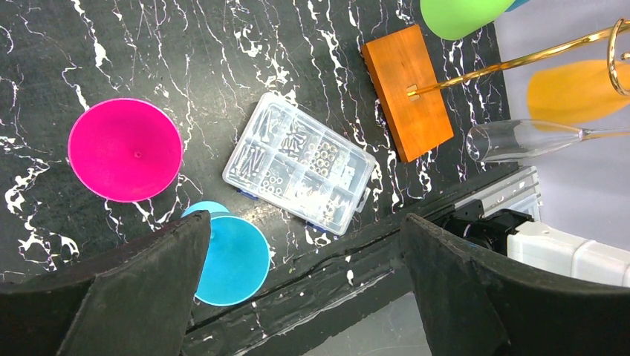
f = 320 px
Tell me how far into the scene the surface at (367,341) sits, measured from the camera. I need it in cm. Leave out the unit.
56.4
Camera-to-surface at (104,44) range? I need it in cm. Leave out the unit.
38.6
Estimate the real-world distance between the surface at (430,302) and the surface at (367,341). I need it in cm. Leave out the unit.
51.4
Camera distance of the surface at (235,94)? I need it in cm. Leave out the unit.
45.3
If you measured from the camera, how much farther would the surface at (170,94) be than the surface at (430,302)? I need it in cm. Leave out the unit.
30.4
